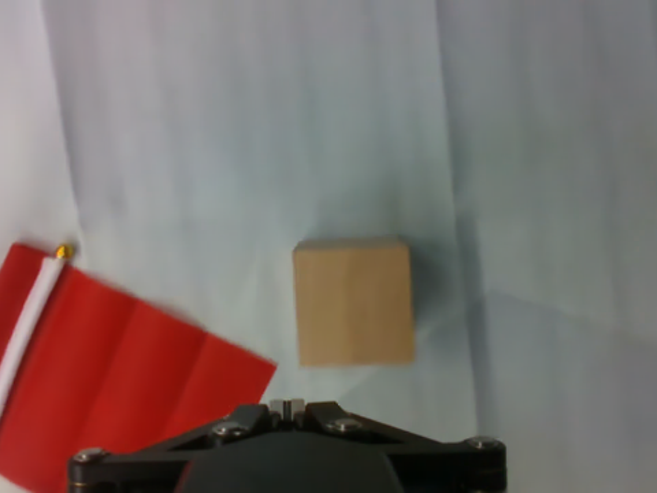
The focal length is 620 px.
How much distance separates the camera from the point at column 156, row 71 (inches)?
About 13.7 in from the camera.
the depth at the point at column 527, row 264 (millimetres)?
It's about 363 mm away.
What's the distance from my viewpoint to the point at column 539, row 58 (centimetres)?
35.0 cm or so.
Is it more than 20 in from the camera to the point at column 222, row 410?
no
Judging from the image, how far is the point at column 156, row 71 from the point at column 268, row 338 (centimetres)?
My estimate is 16.8 cm.
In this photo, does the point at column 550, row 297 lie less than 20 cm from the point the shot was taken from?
no
